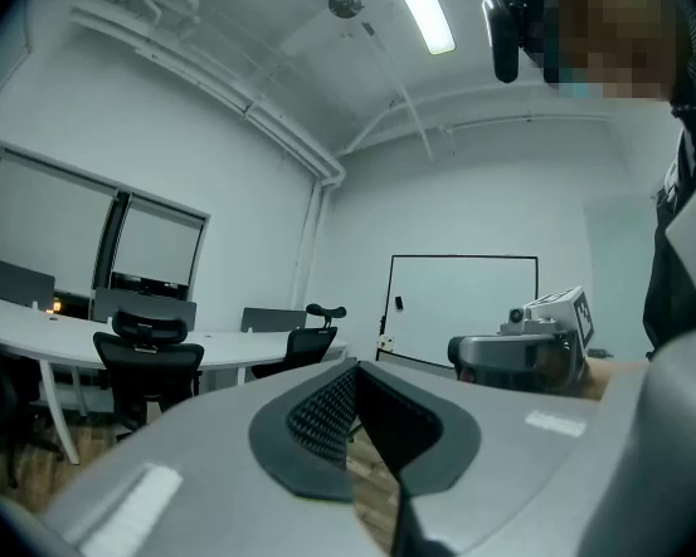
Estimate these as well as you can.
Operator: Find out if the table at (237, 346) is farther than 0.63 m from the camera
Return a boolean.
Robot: True
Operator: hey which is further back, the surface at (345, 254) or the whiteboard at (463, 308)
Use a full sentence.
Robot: In this photo, of the surface at (345, 254) and the whiteboard at (463, 308), the more distant one is the surface at (345, 254).
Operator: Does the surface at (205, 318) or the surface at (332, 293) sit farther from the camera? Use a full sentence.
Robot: Between the surface at (205, 318) and the surface at (332, 293), the object deeper in the scene is the surface at (332, 293).
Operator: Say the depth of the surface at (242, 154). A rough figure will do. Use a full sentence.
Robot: From the viewpoint of this photo, the surface at (242, 154) is 1.6 m away.
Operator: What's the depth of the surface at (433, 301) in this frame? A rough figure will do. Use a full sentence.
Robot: From the viewpoint of this photo, the surface at (433, 301) is 1.5 m away.
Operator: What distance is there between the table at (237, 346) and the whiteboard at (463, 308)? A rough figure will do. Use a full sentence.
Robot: The segment joining the table at (237, 346) and the whiteboard at (463, 308) has a length of 1.8 m.
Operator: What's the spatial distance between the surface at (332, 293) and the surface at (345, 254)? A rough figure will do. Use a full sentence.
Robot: The actual distance between the surface at (332, 293) and the surface at (345, 254) is close to 0.5 m.
